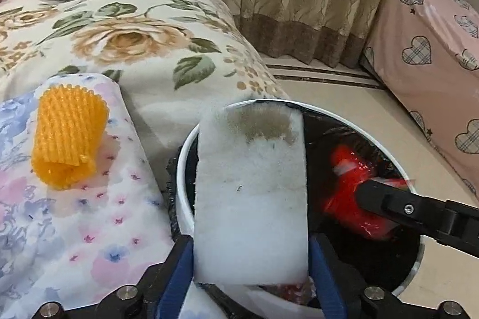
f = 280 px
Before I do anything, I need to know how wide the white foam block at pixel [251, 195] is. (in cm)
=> 4.6 centimeters
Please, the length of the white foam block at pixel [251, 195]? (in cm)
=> 7.6 centimeters
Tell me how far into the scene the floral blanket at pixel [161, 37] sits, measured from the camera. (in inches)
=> 14.6 inches
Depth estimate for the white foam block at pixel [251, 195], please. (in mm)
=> 111 millimeters
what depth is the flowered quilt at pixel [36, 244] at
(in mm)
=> 151 millimeters
